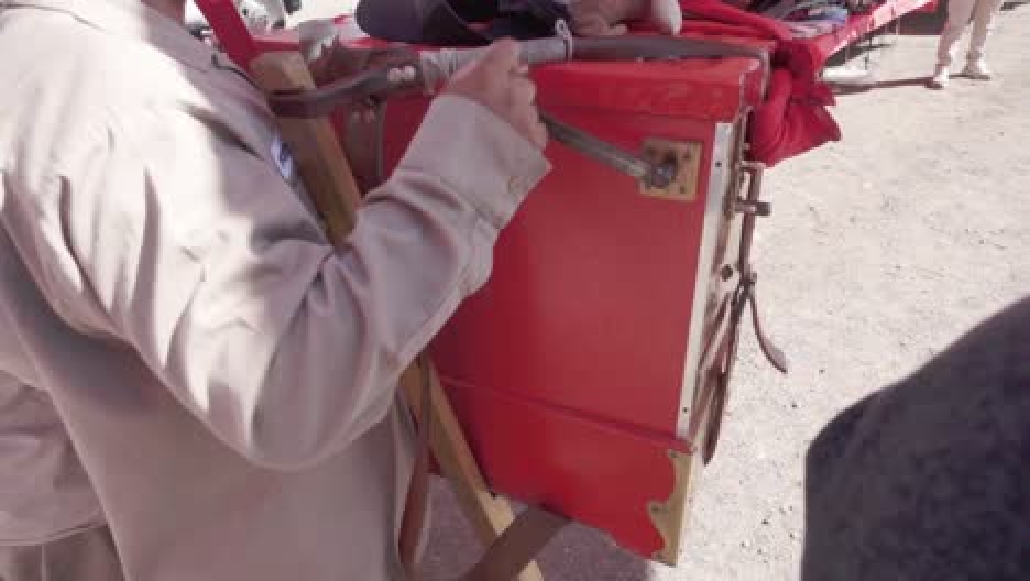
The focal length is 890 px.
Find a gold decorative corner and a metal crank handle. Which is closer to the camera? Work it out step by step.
Gold decorative corner: at (674, 507), depth ~ 93.8 cm
Metal crank handle: at (610, 155), depth ~ 76.9 cm
Depths: 76.9 < 93.8
Closer to the camera: metal crank handle
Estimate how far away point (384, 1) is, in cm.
96.4
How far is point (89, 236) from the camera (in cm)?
57.4
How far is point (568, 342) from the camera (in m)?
0.93
